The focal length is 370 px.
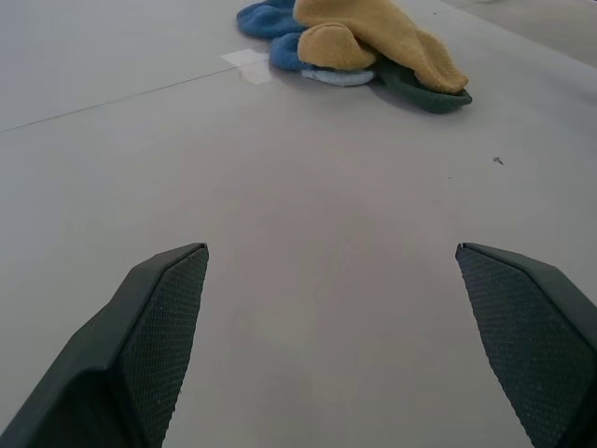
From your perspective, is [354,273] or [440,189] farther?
[440,189]

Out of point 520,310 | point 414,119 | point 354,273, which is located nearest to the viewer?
point 520,310

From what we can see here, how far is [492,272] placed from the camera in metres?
0.083

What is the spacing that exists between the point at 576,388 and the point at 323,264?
0.424 feet

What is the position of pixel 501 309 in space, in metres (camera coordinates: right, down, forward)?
(0.045, 0.018, 0.081)

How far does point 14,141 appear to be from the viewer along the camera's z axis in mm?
228

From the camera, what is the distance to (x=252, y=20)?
1.204 ft

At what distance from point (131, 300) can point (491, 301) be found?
3.05 inches

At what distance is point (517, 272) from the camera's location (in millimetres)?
73

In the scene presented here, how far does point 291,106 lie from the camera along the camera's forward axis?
0.290 meters

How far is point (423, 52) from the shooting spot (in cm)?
30.5

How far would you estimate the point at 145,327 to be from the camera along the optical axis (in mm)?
64

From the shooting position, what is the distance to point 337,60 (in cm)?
29.3

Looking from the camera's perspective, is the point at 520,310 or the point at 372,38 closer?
the point at 520,310

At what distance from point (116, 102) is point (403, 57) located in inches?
9.00

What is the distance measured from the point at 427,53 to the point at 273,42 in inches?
5.55

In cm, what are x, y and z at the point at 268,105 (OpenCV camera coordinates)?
(-2.4, -9.5, 28.8)

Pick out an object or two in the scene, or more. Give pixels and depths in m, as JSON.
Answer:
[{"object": "blue sock", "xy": [271, 18], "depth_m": 0.369}]
